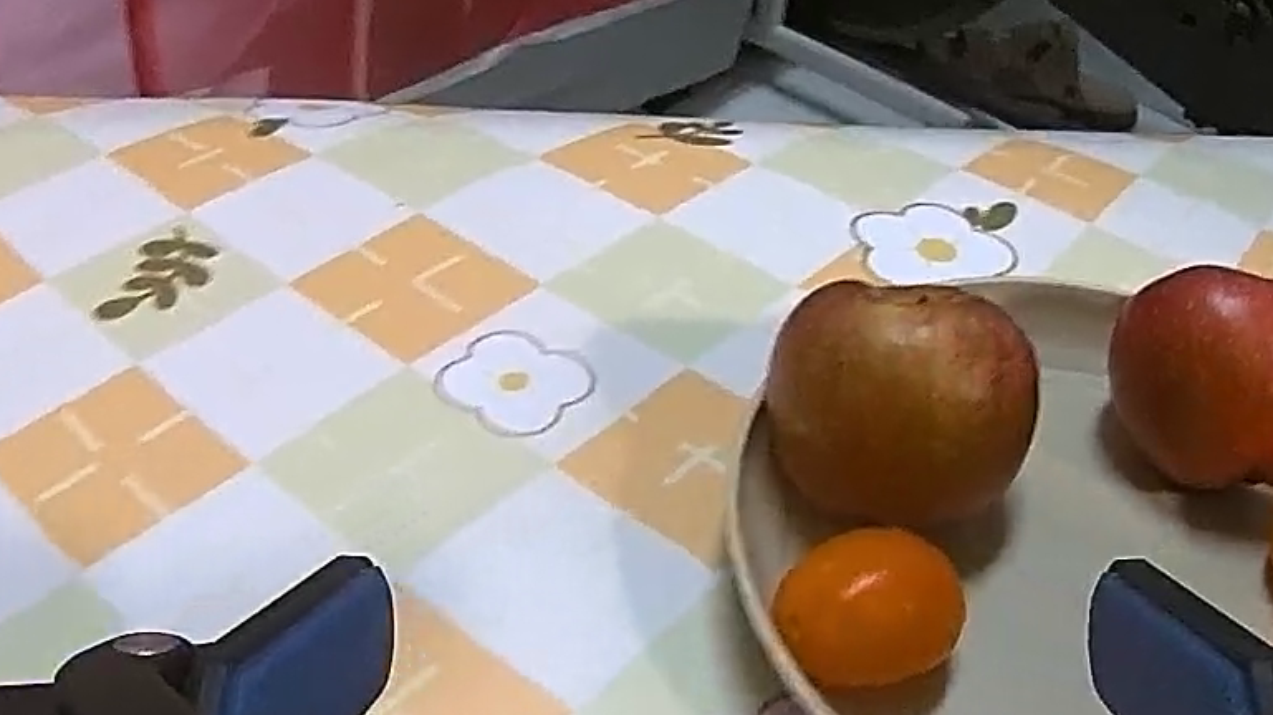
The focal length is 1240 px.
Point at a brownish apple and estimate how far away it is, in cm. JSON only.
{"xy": [903, 401], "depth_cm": 27.2}
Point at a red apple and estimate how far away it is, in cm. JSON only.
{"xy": [1234, 376], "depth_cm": 29.8}
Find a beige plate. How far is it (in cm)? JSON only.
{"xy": [1027, 624], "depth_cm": 28.7}
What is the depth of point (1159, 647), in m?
0.116
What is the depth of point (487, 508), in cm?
30.2
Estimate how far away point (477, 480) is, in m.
0.309
